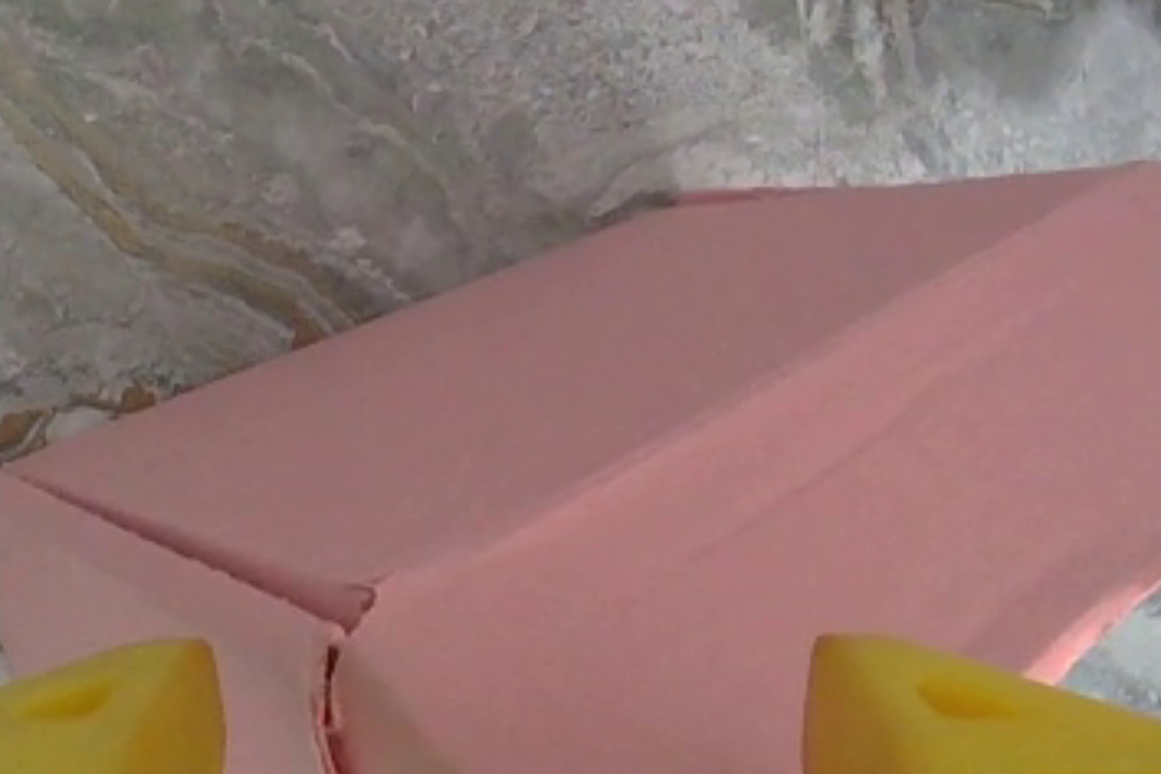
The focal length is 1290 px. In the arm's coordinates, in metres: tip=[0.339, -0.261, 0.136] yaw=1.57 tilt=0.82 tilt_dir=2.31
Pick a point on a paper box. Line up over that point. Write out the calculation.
Paper box: pixel (516, 546)
Where the gripper would land: (405, 672)
Gap right in the image ≈ 0.014 m
Gap up in the image ≈ 0.008 m
Image right, in the arm's axes = (cos(yaw), sin(yaw)) = (cos(1.57), sin(1.57)) = (0.001, 1.000)
Image up, in the arm's axes = (-sin(yaw), cos(yaw)) = (-1.000, 0.001)
Move = gap right · image right + gap up · image up = 0.014 · (0.001, 1.000) + 0.008 · (-1.000, 0.001) = (-0.008, 0.014) m
Target = tip + move = (0.339, -0.261) + (-0.008, 0.014) = (0.331, -0.247) m
Length of the move = √((-0.008)² + 0.014²) = 0.016 m
Lined up to begin with (within 0.02 m)? 0.016 < 0.02, so yes
